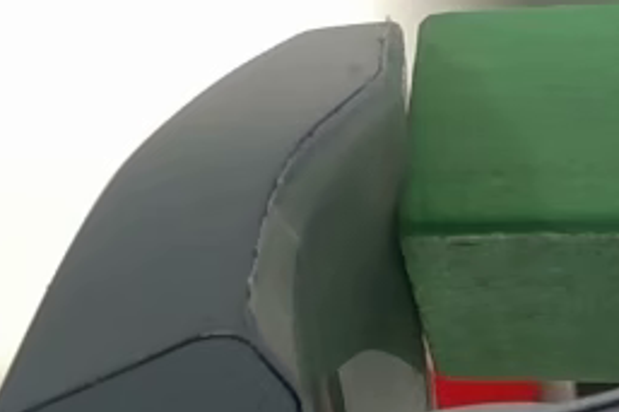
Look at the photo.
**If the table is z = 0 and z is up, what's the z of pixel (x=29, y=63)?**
0mm

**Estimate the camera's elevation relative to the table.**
177mm

